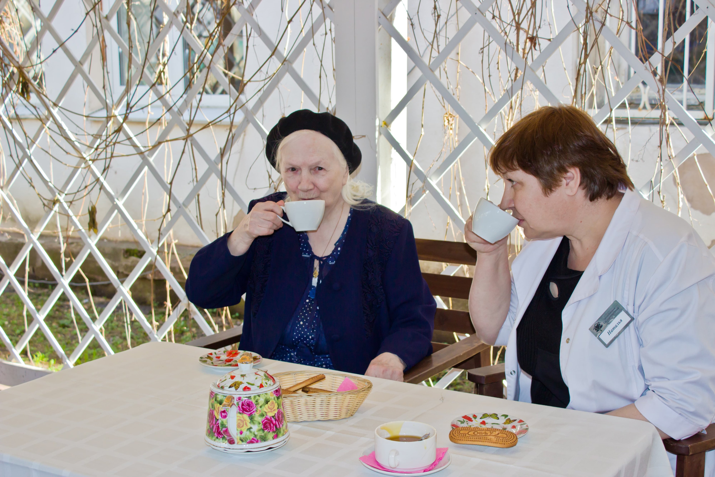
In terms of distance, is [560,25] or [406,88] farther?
[560,25]

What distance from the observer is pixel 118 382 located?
1296mm

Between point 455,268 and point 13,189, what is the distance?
3929mm

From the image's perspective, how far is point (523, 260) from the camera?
5.09 feet

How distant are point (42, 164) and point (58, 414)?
13.0 ft

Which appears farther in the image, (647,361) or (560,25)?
(560,25)

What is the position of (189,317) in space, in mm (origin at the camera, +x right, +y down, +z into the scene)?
(-844, 393, 3328)

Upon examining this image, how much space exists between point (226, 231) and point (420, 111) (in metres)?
1.53

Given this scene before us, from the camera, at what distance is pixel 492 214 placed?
1362 mm

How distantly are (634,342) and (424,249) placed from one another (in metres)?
0.92

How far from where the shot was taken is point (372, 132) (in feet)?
7.20

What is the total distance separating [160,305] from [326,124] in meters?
3.33

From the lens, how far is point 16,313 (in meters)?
4.67

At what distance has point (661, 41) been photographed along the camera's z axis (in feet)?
6.68

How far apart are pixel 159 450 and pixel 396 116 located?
1.49 m

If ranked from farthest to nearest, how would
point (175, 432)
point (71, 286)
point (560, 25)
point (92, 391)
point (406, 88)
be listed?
point (71, 286) > point (560, 25) > point (406, 88) > point (92, 391) > point (175, 432)

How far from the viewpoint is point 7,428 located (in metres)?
1.07

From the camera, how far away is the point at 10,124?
289 cm

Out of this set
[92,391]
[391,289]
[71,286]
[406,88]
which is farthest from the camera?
[71,286]

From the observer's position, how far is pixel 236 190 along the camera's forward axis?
395cm

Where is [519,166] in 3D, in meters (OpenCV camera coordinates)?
(0.33, -0.15, 1.35)

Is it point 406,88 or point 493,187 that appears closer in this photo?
point 406,88

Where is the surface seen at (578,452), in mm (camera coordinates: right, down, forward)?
(320, 309, 961)
